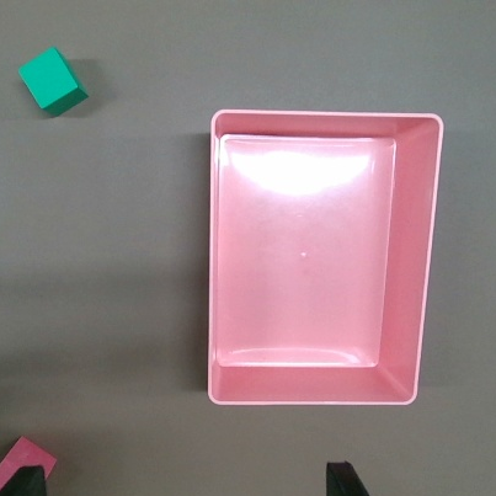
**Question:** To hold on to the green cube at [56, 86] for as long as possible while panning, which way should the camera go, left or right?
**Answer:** Left.

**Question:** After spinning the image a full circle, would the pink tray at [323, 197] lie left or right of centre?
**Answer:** Right.

